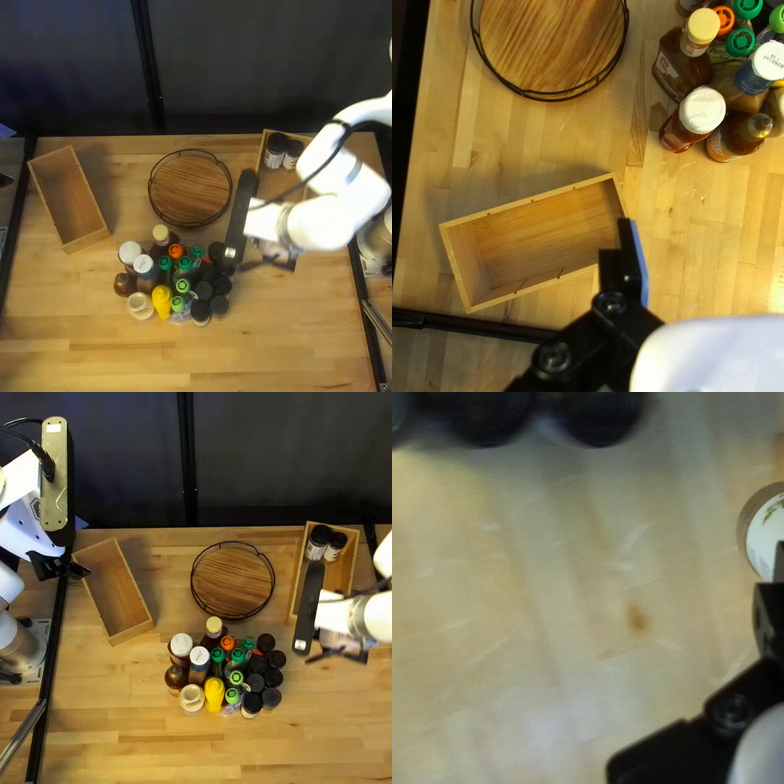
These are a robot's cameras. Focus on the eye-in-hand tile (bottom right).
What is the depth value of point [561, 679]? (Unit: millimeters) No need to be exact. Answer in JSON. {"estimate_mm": 370}
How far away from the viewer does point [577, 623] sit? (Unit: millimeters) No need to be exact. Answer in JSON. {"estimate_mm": 361}
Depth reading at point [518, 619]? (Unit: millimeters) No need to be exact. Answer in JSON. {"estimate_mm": 355}
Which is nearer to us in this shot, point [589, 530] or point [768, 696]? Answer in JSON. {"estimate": "point [768, 696]"}
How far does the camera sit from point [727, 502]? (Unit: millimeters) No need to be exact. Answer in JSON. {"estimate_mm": 352}
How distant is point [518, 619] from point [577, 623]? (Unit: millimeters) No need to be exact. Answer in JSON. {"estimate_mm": 38}
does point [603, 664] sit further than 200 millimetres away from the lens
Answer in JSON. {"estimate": true}
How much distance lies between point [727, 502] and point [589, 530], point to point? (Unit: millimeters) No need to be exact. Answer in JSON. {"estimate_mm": 96}
